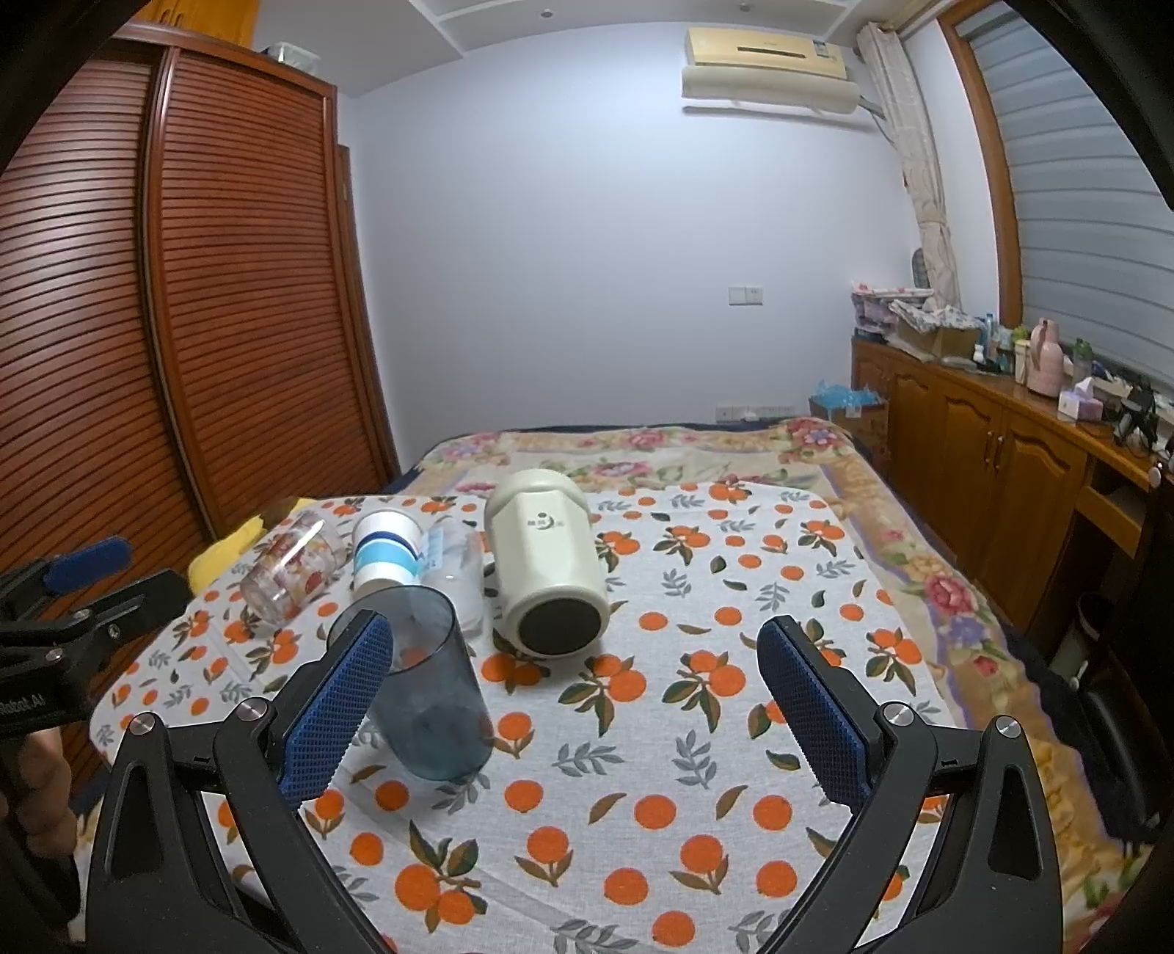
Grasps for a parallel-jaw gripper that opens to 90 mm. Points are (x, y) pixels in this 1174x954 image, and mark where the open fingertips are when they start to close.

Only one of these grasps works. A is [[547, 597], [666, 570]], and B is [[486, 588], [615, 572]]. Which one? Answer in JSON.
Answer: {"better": "B", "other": "finger_hits_object"}

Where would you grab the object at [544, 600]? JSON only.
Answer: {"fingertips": [[484, 561], [606, 545]]}

